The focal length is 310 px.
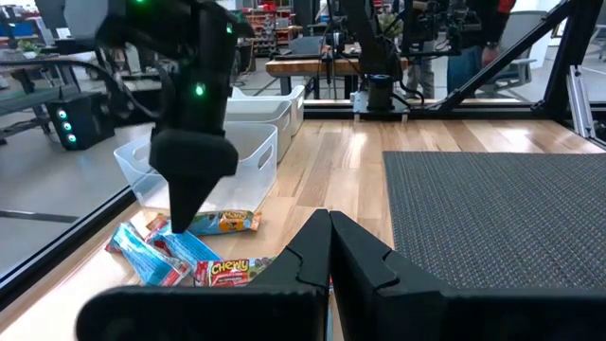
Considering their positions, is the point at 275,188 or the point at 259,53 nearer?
the point at 275,188

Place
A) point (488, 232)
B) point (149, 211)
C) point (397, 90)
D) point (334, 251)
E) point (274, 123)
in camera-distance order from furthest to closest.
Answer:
1. point (397, 90)
2. point (274, 123)
3. point (149, 211)
4. point (488, 232)
5. point (334, 251)

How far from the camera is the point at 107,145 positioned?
2986mm

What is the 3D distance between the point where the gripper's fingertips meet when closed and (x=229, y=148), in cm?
15.6

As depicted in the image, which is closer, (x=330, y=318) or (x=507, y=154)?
(x=330, y=318)

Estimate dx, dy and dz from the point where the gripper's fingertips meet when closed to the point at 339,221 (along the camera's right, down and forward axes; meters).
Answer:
(0.000, -0.004, -0.016)

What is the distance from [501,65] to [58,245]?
0.81m

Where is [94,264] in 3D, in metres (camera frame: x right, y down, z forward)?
(-0.234, 0.101, 0.336)

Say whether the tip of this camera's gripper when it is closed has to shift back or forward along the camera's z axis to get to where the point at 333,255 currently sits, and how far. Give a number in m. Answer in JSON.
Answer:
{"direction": "back", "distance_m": 0.023}

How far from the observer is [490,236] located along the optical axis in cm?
33.3

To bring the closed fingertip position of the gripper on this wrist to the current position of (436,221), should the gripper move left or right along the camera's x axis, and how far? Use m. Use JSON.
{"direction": "right", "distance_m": 0.145}

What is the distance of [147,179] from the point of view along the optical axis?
1.357 feet

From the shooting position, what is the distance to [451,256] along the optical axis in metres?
0.31

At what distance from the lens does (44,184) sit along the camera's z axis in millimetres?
2317

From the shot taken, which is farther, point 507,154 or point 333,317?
point 507,154

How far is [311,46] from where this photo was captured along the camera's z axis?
1793mm

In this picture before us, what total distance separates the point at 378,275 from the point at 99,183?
2707 millimetres

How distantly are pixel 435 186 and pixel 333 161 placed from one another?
171mm

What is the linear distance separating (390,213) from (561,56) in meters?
0.51

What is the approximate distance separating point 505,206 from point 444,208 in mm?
76

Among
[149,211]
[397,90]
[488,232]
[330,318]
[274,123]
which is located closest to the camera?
[330,318]

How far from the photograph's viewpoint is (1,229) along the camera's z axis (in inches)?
71.16

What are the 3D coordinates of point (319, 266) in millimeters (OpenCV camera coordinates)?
(3, 20, 66)

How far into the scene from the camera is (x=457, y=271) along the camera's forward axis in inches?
11.47

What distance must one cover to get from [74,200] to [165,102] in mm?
2329

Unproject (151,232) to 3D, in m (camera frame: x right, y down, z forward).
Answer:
(-0.182, 0.070, 0.360)

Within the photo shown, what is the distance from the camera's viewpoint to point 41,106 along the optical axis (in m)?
2.79
